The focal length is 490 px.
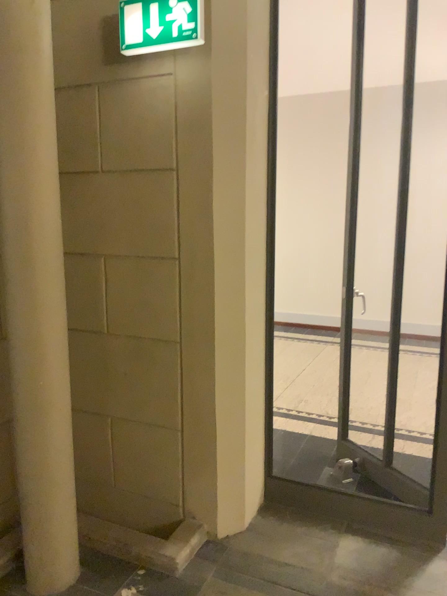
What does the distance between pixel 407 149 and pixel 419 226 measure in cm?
86

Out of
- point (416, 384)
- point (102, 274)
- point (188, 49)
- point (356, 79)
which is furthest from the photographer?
point (416, 384)

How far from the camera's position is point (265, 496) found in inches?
104

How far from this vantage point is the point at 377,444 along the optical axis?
3412mm

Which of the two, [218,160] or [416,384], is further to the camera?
[416,384]

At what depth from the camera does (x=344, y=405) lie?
260cm

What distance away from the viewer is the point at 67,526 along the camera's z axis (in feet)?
6.59

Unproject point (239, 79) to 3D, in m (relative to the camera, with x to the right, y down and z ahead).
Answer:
(0.07, -0.89, 2.09)

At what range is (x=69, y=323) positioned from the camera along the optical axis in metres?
2.51

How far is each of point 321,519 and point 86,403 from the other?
131 cm

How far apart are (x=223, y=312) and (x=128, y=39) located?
3.99 feet

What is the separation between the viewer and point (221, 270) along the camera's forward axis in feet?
7.13

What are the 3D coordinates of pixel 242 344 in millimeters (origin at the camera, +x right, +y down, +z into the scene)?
(90, 244, 2275)

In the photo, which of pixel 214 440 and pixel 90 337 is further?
pixel 90 337

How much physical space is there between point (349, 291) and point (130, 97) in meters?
1.66

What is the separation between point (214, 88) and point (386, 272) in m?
1.87

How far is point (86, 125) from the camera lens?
232 centimetres

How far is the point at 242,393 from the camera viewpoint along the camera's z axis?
230 centimetres

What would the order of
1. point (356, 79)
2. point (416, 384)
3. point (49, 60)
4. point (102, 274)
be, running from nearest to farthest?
point (49, 60)
point (102, 274)
point (356, 79)
point (416, 384)

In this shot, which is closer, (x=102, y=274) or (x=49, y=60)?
(x=49, y=60)

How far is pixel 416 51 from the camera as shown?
3025 millimetres

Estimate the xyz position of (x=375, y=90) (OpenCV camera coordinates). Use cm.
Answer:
(98, -129, 319)

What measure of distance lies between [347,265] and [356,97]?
36.7 inches
